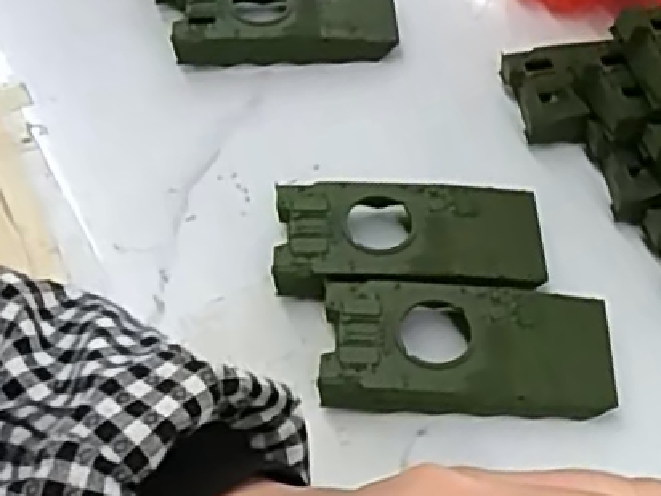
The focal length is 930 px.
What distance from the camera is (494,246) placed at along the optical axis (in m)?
0.358

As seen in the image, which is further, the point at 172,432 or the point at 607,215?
the point at 607,215

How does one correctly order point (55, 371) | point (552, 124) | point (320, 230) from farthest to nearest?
point (552, 124) → point (320, 230) → point (55, 371)

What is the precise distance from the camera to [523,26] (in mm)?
458

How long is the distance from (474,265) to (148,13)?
0.713 ft

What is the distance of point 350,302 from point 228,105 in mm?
136

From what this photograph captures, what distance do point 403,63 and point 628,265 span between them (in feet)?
0.492

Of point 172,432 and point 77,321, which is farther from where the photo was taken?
point 77,321

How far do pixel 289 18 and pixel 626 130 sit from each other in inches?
6.55

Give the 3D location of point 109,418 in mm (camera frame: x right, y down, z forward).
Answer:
(-52, 41, 226)

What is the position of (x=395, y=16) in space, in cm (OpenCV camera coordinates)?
(3.2, -11.3, 45.2)

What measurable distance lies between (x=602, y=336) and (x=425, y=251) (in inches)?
2.88

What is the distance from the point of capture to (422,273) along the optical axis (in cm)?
34.8

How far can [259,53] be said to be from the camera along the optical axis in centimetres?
43.9

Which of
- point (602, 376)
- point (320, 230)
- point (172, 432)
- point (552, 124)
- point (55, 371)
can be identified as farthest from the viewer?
point (552, 124)

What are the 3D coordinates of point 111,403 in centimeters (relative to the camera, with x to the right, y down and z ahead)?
(-5.3, 3.8, 22.9)

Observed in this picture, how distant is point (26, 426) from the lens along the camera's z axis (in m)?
0.239

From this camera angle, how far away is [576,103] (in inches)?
15.60

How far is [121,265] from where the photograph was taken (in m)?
0.381

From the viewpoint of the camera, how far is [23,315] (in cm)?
27.4

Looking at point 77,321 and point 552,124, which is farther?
point 552,124

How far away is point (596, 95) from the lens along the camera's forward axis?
1.240 ft

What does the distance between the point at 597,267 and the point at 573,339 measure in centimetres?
4.0
